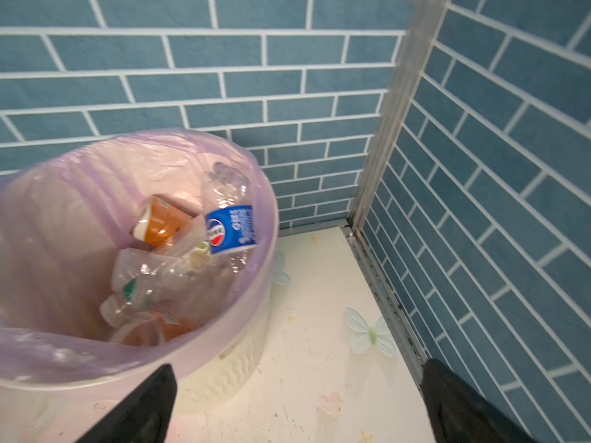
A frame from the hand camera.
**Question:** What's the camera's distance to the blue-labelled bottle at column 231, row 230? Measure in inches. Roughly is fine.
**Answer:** ~11in

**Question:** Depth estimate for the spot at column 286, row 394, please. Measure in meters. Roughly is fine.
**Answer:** ~0.41m

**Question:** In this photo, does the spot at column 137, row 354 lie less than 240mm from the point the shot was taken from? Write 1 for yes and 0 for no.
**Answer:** 1

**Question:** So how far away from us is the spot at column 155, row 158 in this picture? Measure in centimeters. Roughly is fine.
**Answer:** ~33cm

